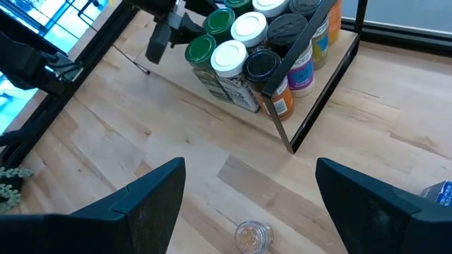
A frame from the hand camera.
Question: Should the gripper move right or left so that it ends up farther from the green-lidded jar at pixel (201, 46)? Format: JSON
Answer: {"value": "right"}

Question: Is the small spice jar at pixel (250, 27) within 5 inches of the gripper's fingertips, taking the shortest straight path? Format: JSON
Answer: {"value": false}

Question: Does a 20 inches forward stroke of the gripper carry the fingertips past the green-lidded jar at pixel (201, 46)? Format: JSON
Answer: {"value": true}

